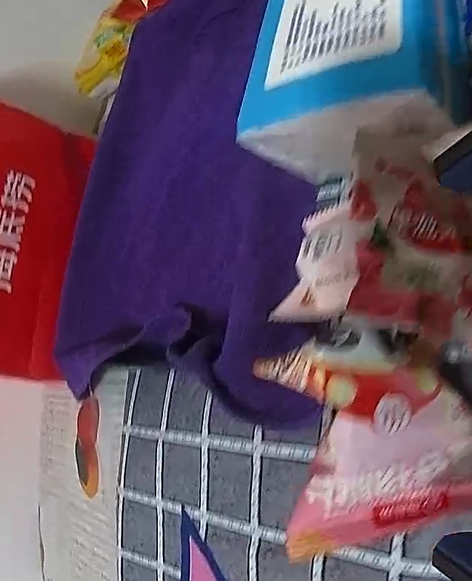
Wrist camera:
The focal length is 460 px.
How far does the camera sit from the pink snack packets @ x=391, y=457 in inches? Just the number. 4.6
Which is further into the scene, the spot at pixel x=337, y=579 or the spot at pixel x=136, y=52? spot at pixel x=136, y=52
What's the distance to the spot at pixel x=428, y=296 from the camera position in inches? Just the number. 5.3
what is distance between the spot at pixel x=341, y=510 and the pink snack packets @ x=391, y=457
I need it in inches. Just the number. 0.9
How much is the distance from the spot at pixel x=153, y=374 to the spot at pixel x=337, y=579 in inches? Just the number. 6.8
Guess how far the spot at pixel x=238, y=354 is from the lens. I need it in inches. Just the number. 7.4
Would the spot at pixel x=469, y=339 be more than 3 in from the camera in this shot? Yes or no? yes
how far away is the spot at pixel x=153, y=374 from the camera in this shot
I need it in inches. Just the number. 11.4
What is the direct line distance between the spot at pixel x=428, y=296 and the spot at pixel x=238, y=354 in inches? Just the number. 3.3
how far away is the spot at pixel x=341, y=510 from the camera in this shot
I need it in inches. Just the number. 4.8
